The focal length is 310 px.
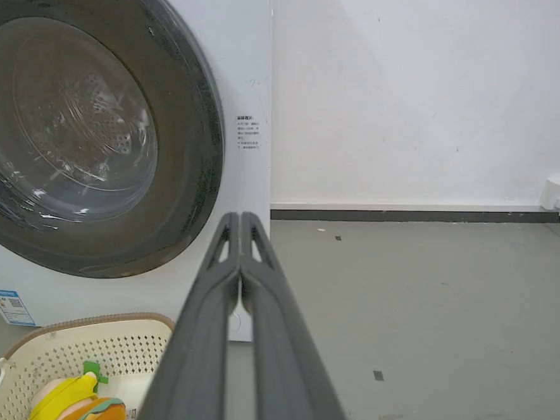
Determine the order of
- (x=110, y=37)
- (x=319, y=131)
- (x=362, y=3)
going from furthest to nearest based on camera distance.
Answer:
(x=319, y=131) → (x=362, y=3) → (x=110, y=37)

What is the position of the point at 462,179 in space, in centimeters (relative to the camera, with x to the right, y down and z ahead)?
(55.4, -9.3, 103.3)

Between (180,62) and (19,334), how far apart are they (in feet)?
2.472

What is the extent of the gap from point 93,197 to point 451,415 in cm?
73.3

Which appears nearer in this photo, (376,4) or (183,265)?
(183,265)

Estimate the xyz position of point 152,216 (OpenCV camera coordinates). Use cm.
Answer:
(-19.5, 1.1, 45.6)

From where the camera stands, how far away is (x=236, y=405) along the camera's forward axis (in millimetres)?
556

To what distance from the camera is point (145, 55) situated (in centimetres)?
34.5

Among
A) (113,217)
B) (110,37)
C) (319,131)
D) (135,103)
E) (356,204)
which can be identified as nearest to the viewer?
(110,37)

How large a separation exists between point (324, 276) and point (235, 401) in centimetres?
40.9

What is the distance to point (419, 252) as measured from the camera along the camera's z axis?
0.972m

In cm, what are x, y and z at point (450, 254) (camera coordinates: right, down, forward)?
(48.6, 12.9, 97.0)

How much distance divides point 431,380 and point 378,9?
0.834 meters

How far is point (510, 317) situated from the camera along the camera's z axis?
2.534ft

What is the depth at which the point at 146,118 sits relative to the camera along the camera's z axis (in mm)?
440

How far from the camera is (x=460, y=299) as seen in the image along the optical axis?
2.684 feet

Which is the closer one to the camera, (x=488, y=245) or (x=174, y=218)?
(x=174, y=218)

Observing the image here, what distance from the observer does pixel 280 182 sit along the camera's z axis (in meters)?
1.024

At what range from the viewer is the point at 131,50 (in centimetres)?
34.5

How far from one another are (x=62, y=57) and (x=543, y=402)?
976 mm

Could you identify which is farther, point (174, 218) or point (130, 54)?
point (174, 218)

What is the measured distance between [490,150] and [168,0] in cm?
98.5

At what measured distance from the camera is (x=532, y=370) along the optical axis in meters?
0.653
